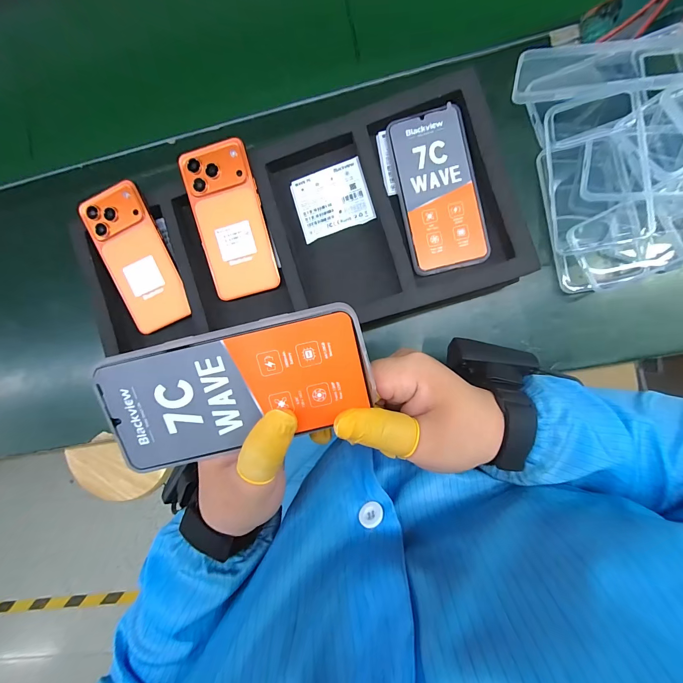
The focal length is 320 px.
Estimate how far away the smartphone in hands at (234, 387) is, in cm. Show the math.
Edges: (105, 417), (367, 352)
True span parallel to the image plane ≈ 16.9 cm
Span in pixels = √((367 − 105)² + (417 − 352)²) = 270 px
Distance = focal length × true span / span in pixels = 320 × 16.9 / 270 = 20.0 cm
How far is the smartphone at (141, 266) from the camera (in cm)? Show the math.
Edges: (102, 191), (170, 324)
True span parallel to the image plane ≈ 17.3 cm
Span in pixels = √((170 − 102)² + (324 − 191)²) = 149 px
Distance = focal length × true span / span in pixels = 320 × 17.3 / 149 = 37.2 cm
